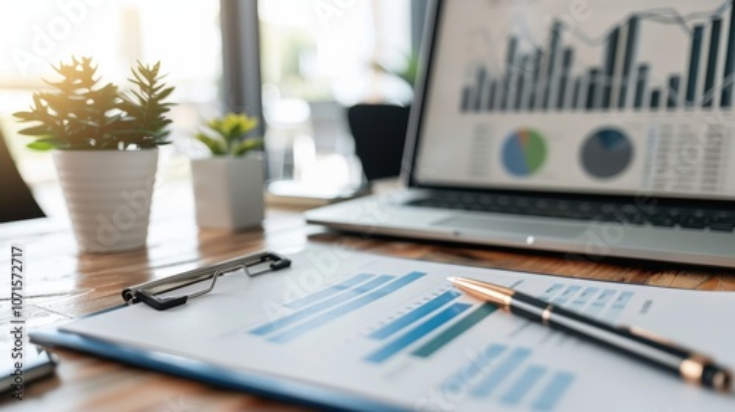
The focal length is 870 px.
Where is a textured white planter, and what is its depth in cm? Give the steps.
Pixel: (108, 196)
Opposite edges: (97, 150), (121, 250)
Size in pixels = sqrt((121 - 97)^2 + (250 - 150)^2) = 103 px
Real size: about 8.5 cm
Distance from the camera = focal length * real size / size in pixels = 870 * 8.5 / 103 = 71.8 cm
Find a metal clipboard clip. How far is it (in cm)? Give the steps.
Pixel: (200, 275)
Opposite edges: (125, 300), (288, 259)
Size in pixels = sqrt((288 - 125)^2 + (300 - 259)^2) = 168 px
Real size: about 11.5 cm
Distance from the camera = focal length * real size / size in pixels = 870 * 11.5 / 168 = 59.6 cm
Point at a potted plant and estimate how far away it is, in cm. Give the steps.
Pixel: (103, 149)
Opposite edges: (88, 58), (116, 250)
Size in pixels = sqrt((116 - 88)^2 + (250 - 58)^2) = 194 px
Real size: about 15.9 cm
Distance from the camera = focal length * real size / size in pixels = 870 * 15.9 / 194 = 71.3 cm
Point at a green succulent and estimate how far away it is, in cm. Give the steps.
Pixel: (99, 111)
Opposite edges: (13, 115), (171, 105)
Size in pixels = sqrt((171 - 13)^2 + (115 - 105)^2) = 158 px
Real size: about 12.8 cm
Distance from the camera = focal length * real size / size in pixels = 870 * 12.8 / 158 = 70.5 cm
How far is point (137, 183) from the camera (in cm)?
72.6
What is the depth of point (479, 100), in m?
0.926
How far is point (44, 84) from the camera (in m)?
0.681
